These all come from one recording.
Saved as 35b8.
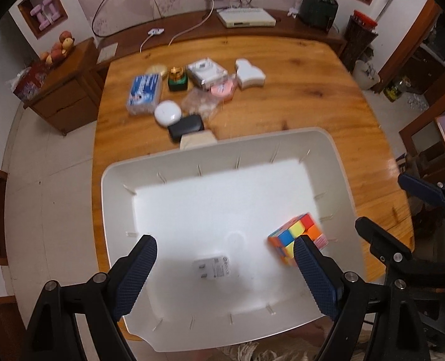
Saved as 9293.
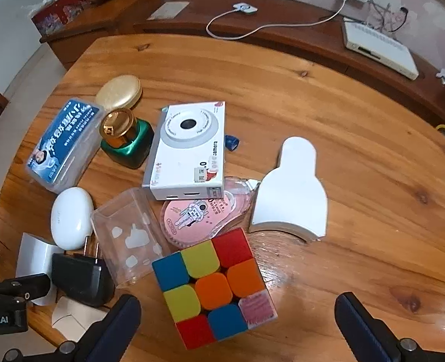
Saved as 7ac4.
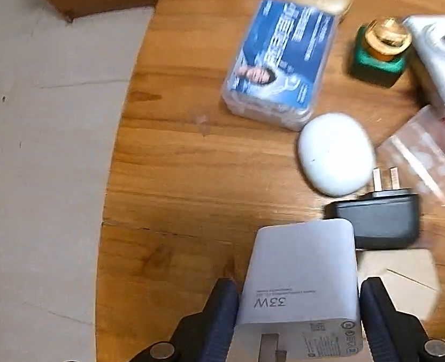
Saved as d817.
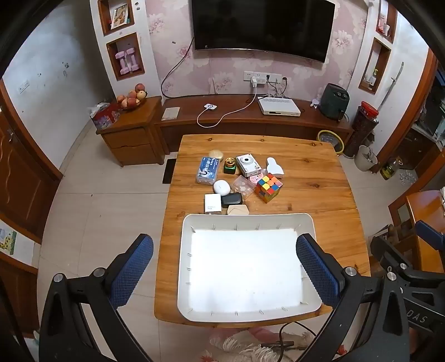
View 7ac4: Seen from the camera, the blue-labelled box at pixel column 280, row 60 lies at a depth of 20.6 cm.
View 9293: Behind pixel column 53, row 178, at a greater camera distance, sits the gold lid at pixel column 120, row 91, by 4.8 cm.
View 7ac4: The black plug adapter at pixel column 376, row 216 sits 19.0 cm from the camera.
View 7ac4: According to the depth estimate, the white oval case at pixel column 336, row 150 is 20.2 cm from the camera.
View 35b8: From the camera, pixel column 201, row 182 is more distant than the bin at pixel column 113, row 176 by 7.2 cm.
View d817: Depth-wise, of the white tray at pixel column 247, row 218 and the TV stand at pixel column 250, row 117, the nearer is the white tray.
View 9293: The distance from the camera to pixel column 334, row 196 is 18.1 cm.
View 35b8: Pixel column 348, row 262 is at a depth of 21.2 cm.
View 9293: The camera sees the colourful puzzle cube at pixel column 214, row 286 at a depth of 11.0 cm.
